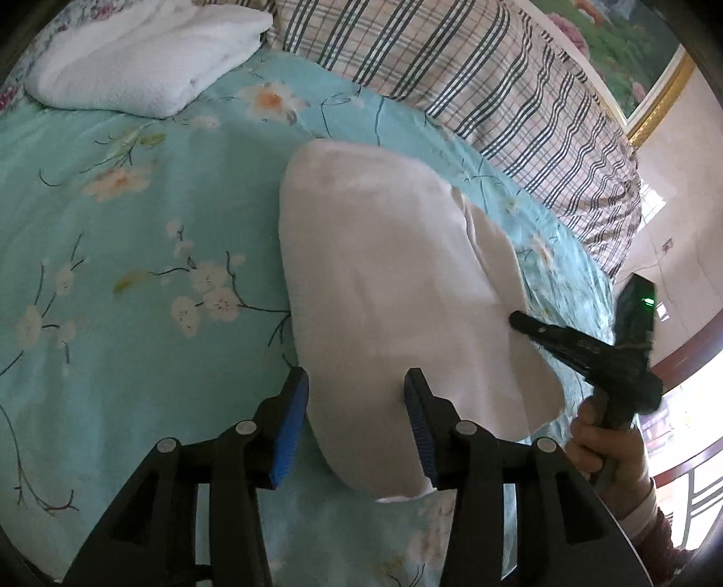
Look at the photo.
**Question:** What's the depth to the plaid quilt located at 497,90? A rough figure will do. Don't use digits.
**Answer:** Thirty-seven centimetres.

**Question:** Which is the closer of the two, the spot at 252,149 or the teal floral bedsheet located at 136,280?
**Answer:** The teal floral bedsheet located at 136,280.

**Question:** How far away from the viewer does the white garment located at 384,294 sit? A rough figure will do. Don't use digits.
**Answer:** Seventeen centimetres.

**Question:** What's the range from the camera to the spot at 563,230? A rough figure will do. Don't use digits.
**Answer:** Fifty-nine centimetres.

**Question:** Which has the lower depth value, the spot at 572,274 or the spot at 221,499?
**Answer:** The spot at 221,499.

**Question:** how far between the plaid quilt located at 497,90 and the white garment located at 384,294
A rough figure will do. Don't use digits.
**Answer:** Fifty-two centimetres.

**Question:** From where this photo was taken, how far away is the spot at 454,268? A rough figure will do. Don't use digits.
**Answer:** Twenty-two centimetres.

